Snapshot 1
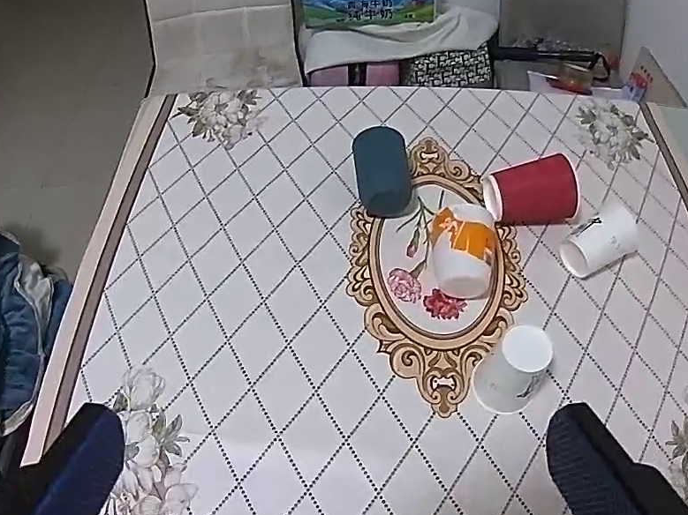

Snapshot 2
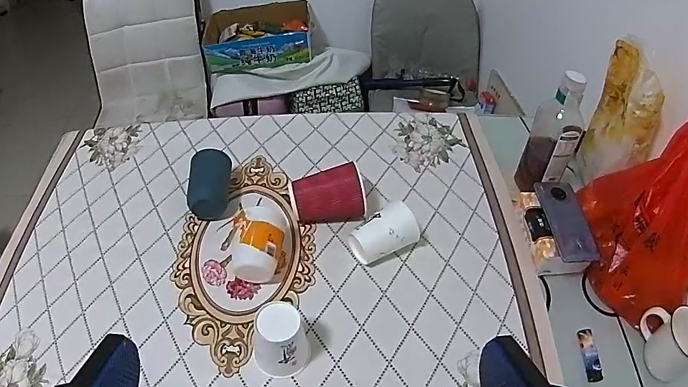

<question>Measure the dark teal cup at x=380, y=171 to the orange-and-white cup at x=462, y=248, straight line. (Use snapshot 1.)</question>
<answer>A string stretched from the dark teal cup at x=380, y=171 to the orange-and-white cup at x=462, y=248 would measure 15.4 centimetres.</answer>
